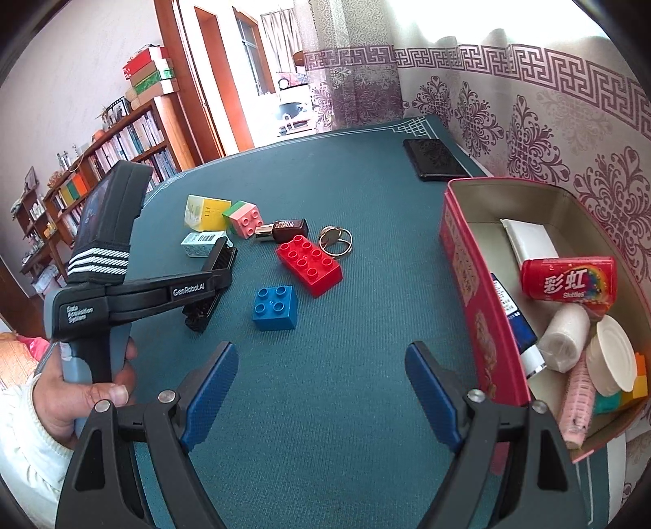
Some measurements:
Q: What's the range from the camera to point column 458, row 120 (metres)? Round it.
A: 0.36 m
Q: Distance of point column 331, row 450 from the lens (metres)? Round it.
A: 0.13 m
Q: From the camera's point of view, how much farther is point column 420, row 174 than point column 377, row 269 (metres)? Round it.
A: 0.09 m
Q: Could you estimate how far point column 173, row 419 is from the camera (metres)? Round it.
A: 0.06 m
Q: Distance from point column 331, row 450 to point column 173, row 419 (metres)? Round it.
A: 0.11 m
Q: Looking at this photo, what's the depth of point column 304, row 85 (metres)? Round it.
A: 3.54 m
Q: how far point column 304, row 85 from point column 377, row 269
Answer in metres. Round it.
A: 4.82 m
Q: Please tell me the depth of point column 463, row 159 as seen from the camera. Answer in metres. Round it.
A: 0.34 m
